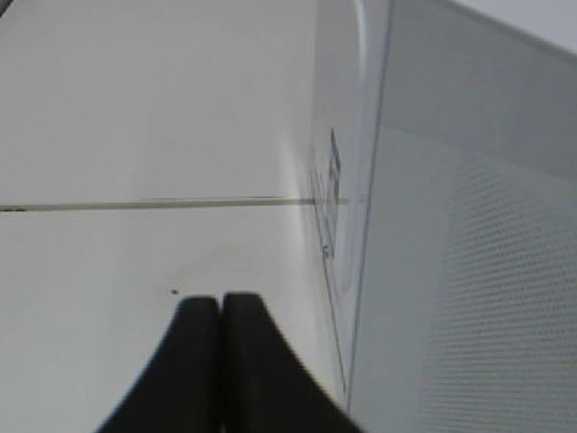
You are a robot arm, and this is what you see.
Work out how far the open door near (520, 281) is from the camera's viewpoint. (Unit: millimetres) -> roughly 231 mm
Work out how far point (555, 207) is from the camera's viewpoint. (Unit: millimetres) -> roughly 211 mm
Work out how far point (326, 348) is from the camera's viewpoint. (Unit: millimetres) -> roughly 446 mm
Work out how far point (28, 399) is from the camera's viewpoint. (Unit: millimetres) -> roughly 408 mm
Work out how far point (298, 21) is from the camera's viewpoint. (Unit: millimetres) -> roughly 875 mm
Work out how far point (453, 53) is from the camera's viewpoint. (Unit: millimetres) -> roughly 228 mm
